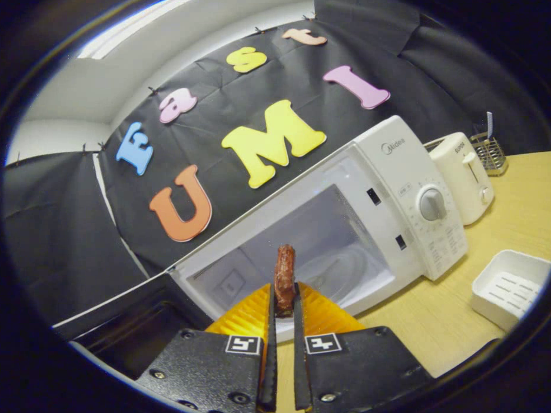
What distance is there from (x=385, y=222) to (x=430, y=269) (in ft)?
0.34

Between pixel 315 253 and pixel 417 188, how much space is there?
338 millimetres

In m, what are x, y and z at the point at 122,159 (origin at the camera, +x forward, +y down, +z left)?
(0.744, -0.296, 0.829)

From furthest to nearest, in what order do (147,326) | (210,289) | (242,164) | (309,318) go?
(242,164)
(210,289)
(147,326)
(309,318)

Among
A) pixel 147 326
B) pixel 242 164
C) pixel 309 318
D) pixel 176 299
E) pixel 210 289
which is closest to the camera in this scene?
pixel 309 318

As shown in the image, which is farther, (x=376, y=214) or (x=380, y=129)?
(x=376, y=214)

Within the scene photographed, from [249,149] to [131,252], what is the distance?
812mm

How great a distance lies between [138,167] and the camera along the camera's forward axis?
726mm

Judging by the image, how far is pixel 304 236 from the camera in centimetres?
46.4

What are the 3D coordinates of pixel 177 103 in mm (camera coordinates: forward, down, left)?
(726, -595, 496)

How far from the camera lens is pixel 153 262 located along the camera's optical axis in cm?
70.9

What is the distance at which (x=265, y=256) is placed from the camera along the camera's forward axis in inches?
19.07

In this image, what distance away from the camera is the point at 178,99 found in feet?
2.38

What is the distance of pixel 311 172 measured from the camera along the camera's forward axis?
21.0 centimetres

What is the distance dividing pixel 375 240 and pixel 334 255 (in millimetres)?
224

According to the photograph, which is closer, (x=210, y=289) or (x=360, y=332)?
(x=360, y=332)

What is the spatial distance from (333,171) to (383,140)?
7.2 centimetres

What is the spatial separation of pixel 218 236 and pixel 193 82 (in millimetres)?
997

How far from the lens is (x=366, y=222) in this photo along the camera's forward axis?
0.682 ft

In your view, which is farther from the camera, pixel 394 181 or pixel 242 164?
pixel 242 164

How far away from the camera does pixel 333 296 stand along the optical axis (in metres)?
0.27

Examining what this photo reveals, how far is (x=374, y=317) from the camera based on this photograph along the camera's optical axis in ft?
0.67

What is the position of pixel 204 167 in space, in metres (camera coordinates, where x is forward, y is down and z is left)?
(0.710, -0.176, 0.285)
